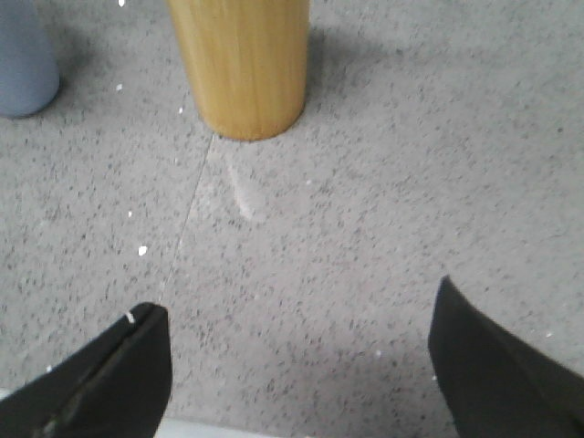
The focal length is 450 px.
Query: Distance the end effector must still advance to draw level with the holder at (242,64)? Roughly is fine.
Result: Approx. 7 inches.
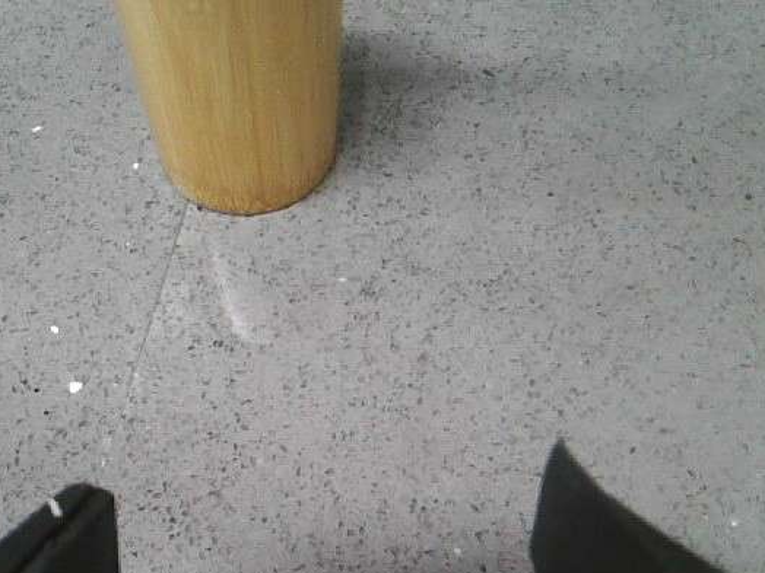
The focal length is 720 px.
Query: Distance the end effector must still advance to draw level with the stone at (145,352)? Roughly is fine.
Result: Approx. 6 inches.
